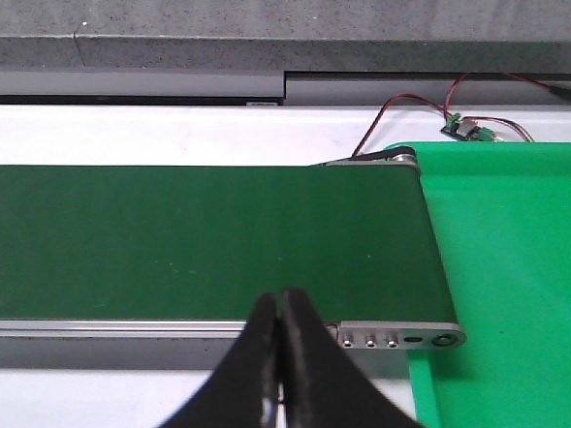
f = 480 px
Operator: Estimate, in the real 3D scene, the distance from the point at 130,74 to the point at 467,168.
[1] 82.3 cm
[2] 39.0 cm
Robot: [2]
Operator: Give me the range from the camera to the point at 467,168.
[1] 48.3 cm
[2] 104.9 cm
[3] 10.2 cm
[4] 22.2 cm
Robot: [1]
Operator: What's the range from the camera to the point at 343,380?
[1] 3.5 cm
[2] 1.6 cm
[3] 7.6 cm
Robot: [3]
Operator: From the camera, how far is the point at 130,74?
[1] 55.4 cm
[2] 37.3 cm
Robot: [1]
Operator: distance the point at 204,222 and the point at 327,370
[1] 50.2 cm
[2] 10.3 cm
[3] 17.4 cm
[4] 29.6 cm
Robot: [4]
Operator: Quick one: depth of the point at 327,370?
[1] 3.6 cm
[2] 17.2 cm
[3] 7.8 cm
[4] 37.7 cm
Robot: [3]
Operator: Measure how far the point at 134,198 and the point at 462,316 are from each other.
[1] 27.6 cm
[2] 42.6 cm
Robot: [1]
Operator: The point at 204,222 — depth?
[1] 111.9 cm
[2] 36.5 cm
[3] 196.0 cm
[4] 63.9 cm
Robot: [2]
